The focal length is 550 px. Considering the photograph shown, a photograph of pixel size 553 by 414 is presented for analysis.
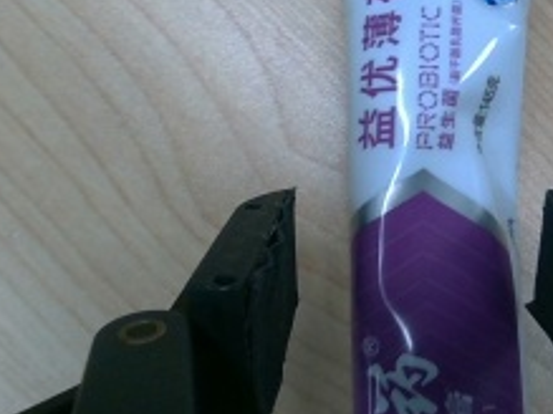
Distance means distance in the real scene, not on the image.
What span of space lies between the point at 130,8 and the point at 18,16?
0.026m

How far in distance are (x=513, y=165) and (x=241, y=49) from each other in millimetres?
67

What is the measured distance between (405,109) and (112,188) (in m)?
0.069

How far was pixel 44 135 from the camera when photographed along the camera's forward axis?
0.441 feet

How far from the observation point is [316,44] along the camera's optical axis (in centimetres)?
12.7

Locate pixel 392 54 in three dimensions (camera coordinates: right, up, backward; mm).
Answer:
(23, 30, -105)

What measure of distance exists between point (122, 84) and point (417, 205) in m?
0.074

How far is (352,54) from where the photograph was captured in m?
0.110

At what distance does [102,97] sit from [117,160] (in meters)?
0.015

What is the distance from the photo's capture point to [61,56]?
13.5 centimetres

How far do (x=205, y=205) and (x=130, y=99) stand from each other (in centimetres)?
3.0

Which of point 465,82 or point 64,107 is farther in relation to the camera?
point 64,107

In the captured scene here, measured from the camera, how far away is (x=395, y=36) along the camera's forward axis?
0.345 ft

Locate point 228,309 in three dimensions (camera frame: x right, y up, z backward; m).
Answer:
(-0.006, -0.013, -0.071)

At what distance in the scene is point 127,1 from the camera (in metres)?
0.134

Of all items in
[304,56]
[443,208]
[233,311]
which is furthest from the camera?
[304,56]

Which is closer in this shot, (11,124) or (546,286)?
(546,286)

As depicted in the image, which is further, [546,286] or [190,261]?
[190,261]

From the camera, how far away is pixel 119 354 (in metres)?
0.067

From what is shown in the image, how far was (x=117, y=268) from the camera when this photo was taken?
0.130 meters

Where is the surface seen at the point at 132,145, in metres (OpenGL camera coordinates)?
(-0.032, 0.014, -0.131)

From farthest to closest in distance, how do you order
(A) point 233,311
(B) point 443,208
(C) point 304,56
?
(C) point 304,56 → (B) point 443,208 → (A) point 233,311

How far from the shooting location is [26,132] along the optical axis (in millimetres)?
135
